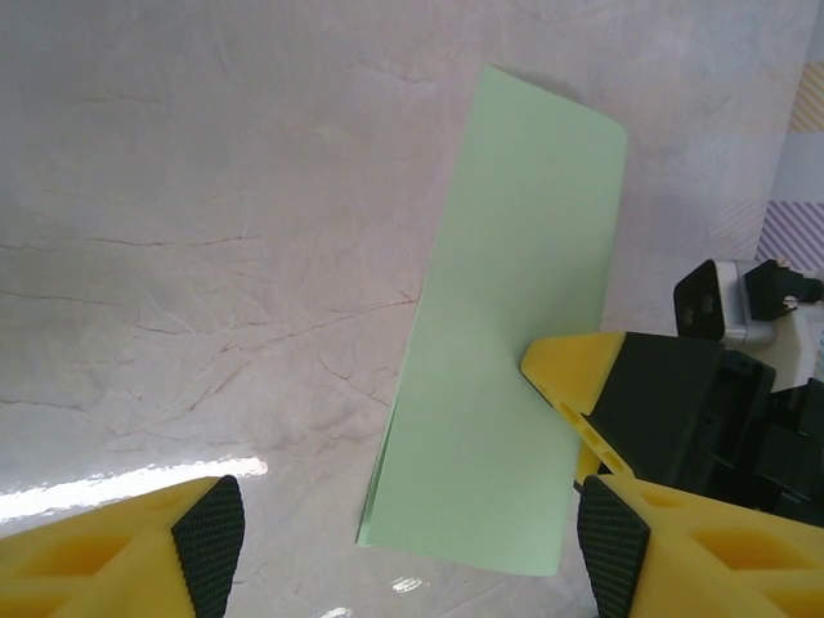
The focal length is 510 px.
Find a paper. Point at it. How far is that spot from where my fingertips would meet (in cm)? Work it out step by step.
Where the fingertips would meet: at (409, 501), depth ≈ 9.3 cm
Paper: at (477, 464), depth ≈ 22.4 cm
Forward = object depth − fingertip depth = 22.4 − 9.3 = 13.1 cm
Right of the fingertips ≈ 3.1 cm
Down from the fingertips ≈ 3.3 cm
Total distance = √(forward² + right² + down²) = √(13.1² + 3.1² + 3.3²) = 13.9 cm
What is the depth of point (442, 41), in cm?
18.3
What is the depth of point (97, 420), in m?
0.127
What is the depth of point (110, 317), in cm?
12.4
